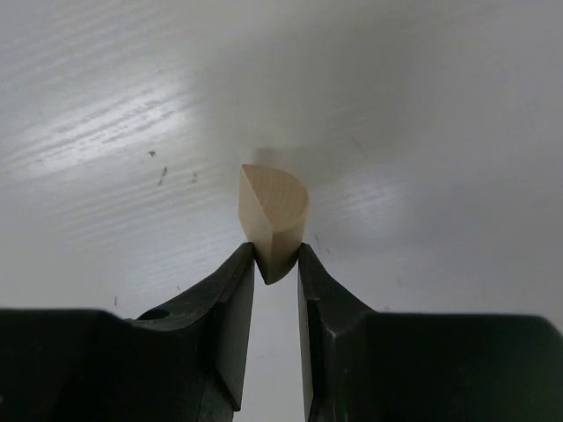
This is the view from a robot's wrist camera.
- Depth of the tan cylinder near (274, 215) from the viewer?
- Approx. 13.2 centimeters.
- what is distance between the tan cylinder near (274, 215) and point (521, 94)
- Approx. 13.1 centimeters.
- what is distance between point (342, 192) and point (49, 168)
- Approx. 13.7 centimeters.
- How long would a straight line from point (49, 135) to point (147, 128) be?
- Approx. 4.2 centimeters.
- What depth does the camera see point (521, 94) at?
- Approx. 16.1 centimeters.
